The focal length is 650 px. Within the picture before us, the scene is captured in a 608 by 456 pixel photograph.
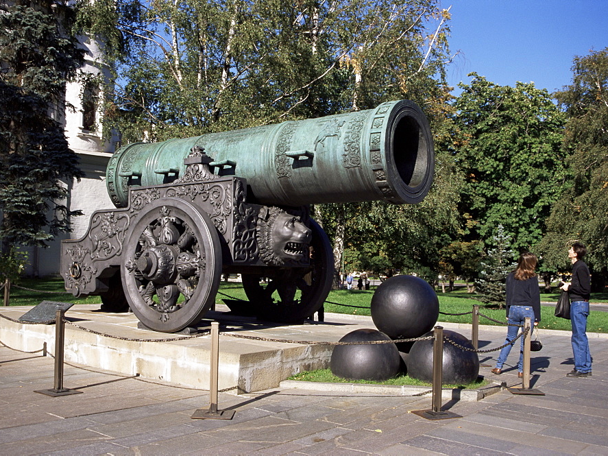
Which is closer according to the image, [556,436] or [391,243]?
[556,436]

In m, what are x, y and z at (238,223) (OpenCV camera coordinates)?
(-0.71, -0.05, 7.10)

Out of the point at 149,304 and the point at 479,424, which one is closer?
the point at 479,424

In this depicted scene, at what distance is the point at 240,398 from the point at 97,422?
1.35 m

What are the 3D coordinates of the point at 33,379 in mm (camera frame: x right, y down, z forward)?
(-2755, 1545, 6610)

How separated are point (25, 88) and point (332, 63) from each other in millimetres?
9517

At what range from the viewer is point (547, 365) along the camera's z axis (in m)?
8.33

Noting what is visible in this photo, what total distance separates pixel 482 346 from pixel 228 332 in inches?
185

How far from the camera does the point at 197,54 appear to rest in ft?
69.5

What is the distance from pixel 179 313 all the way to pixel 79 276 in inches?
93.8

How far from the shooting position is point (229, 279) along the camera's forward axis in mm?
32288

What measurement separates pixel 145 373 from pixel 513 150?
27138mm

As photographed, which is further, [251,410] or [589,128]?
[589,128]

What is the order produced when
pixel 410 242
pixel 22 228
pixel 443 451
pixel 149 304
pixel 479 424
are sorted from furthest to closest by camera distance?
pixel 410 242
pixel 22 228
pixel 149 304
pixel 479 424
pixel 443 451

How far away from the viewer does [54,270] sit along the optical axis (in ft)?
90.8

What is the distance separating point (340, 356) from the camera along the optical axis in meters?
6.46

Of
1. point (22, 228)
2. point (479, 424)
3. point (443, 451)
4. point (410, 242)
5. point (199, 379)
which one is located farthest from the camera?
point (410, 242)

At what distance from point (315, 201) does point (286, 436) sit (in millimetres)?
3209

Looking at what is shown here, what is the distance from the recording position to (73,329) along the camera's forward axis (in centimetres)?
765

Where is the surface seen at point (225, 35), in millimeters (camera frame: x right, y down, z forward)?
(-2479, -6110, 20593)

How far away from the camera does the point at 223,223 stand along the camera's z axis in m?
7.10

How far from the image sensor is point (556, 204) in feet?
90.4

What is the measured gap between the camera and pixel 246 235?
7.19 m
